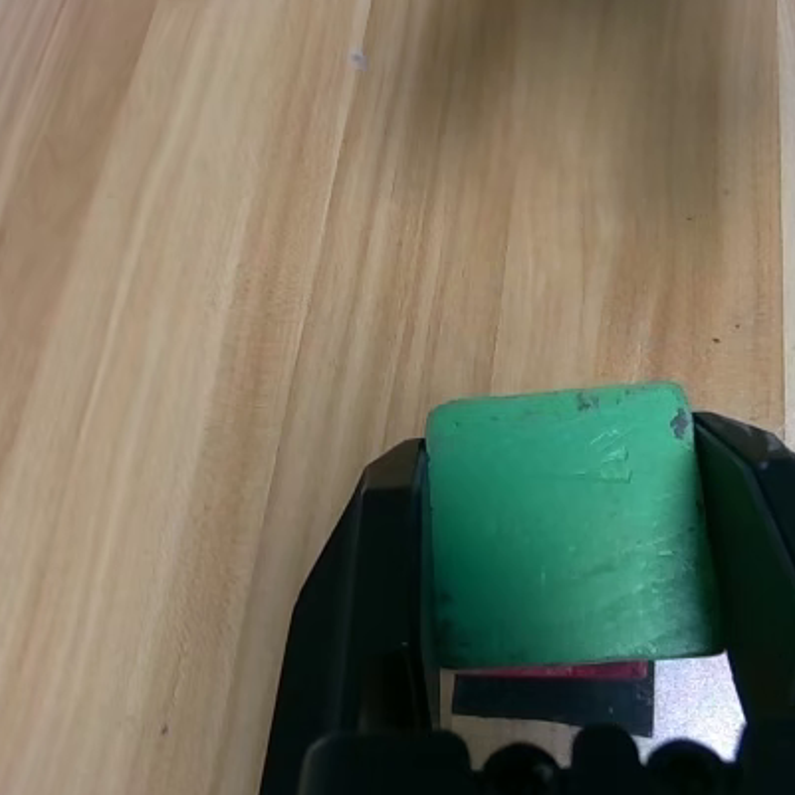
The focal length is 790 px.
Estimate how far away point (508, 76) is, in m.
0.26
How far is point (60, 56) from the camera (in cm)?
27.9
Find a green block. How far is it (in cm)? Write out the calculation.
Location: (569, 544)
Edges: (564, 392), (579, 663)
Size in pixels = √((579 - 564)² + (663 - 392)²) = 271 px
True size ≈ 3.9 cm
Distance = focal length × true size / size in pixels = 790 × 3.9 / 271 = 11.4 cm
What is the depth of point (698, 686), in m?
0.19
